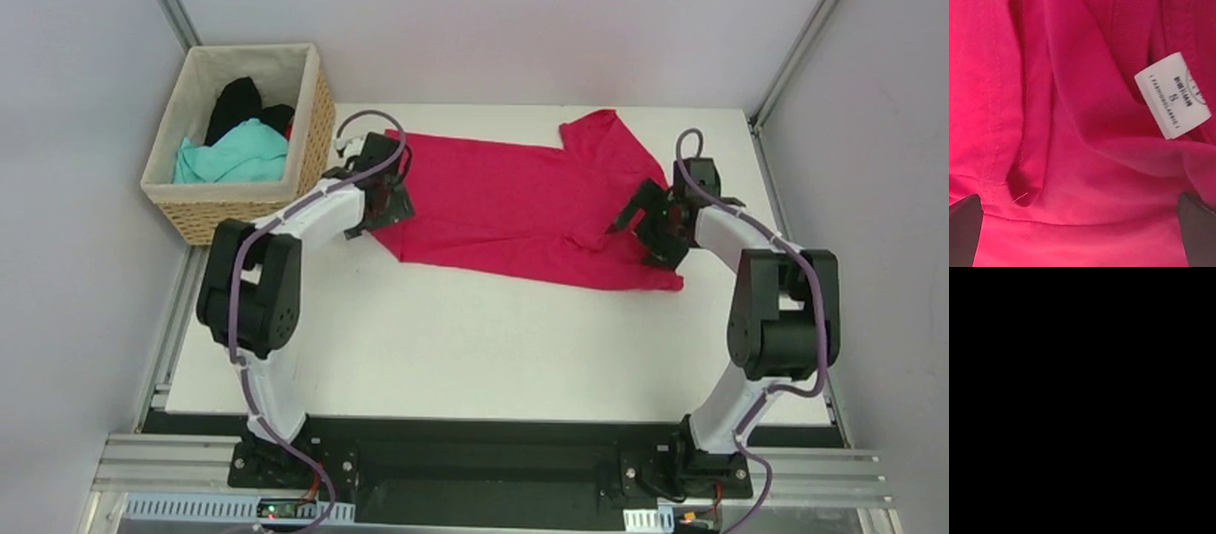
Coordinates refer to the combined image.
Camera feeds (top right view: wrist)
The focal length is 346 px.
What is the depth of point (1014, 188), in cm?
14.5
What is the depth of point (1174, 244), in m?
0.146
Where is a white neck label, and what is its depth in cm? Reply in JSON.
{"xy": [1176, 94], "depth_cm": 11.9}
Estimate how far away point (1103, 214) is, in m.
0.149
